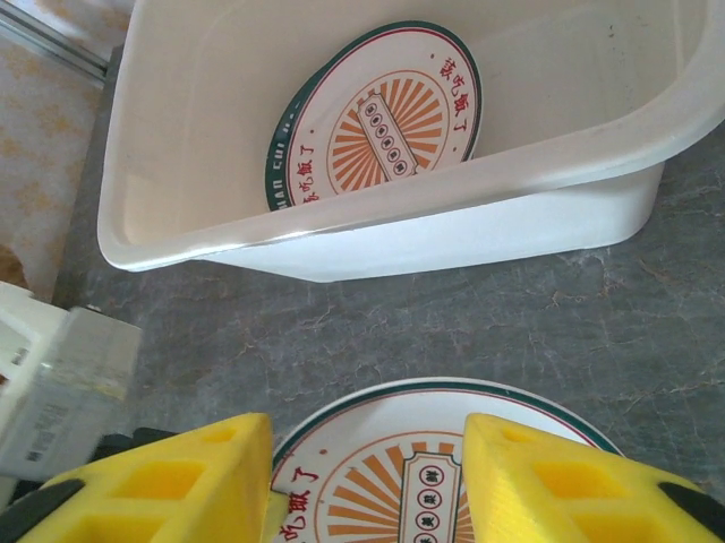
The spot at pixel (560, 321) — depth? About 11.4 inches.
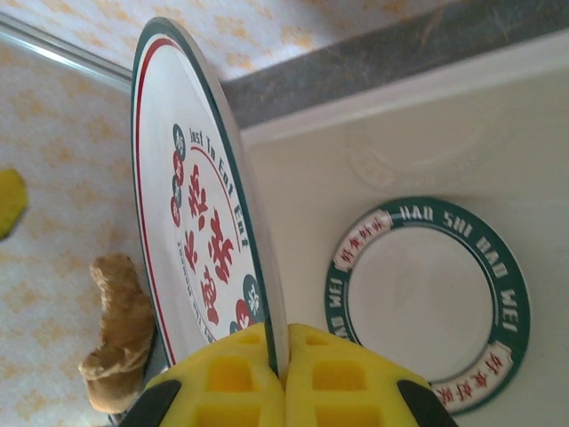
The spot at pixel (309, 216) — depth? About 17.3 inches.
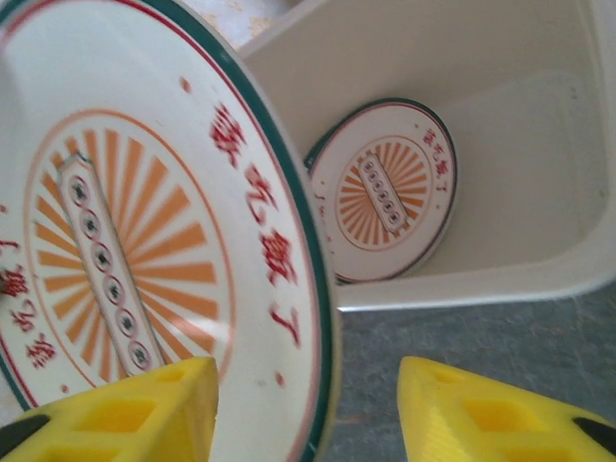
The spot at pixel (526, 253) — depth? About 12.3 inches.
